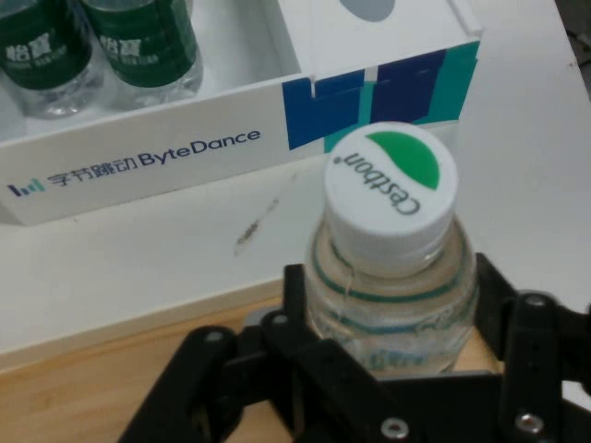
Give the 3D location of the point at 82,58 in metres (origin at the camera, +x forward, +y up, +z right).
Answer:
(0.380, 0.110, -0.144)

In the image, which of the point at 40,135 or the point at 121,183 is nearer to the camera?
the point at 40,135

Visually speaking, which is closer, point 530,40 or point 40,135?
point 40,135

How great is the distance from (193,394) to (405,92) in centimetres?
28.3

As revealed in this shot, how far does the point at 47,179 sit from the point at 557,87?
0.35 meters

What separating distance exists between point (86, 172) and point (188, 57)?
0.10m

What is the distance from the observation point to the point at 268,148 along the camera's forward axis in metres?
0.37

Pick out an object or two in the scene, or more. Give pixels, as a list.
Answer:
- bottle (392, 276)

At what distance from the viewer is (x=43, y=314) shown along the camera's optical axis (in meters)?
0.34

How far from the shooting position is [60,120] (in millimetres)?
400

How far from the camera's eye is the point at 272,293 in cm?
32.1

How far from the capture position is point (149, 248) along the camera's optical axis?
14.01 inches

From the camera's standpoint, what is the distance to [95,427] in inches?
11.65

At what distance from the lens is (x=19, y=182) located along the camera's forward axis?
33.2 centimetres

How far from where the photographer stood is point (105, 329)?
1.034ft

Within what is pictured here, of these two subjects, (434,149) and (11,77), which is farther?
(11,77)

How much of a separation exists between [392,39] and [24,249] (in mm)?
264

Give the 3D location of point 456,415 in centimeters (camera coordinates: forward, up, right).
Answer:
(10.6, -3.7, 3.0)
